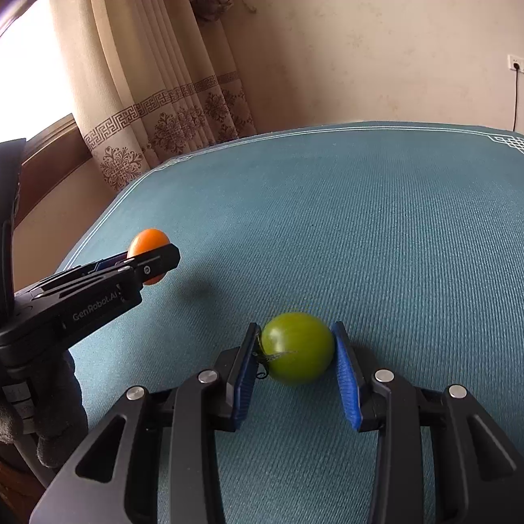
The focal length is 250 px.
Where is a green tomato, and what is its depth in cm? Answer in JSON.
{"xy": [298, 348], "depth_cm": 9.7}
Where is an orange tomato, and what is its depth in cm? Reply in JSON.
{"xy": [148, 240], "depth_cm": 16.0}
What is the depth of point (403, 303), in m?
0.134
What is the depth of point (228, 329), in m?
0.151
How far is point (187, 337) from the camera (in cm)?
15.3
